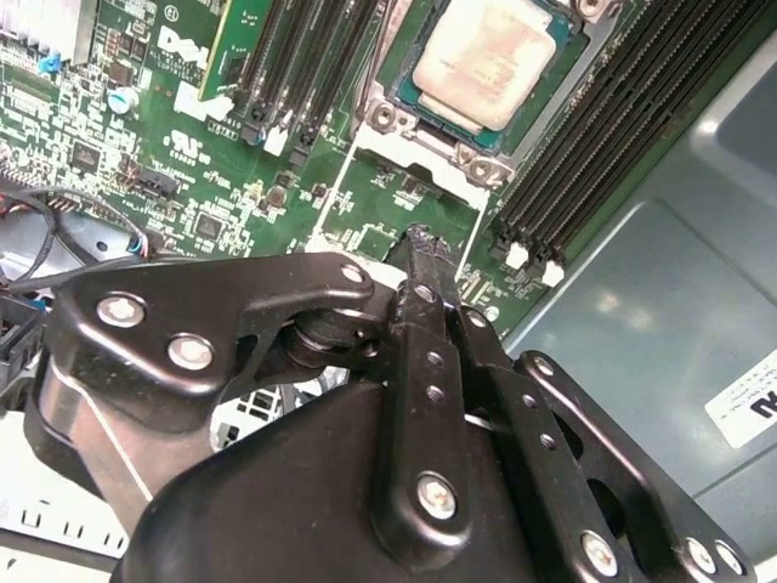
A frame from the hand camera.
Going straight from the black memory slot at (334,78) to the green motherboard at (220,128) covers 2.1 inches.
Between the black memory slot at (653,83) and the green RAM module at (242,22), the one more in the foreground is the green RAM module.
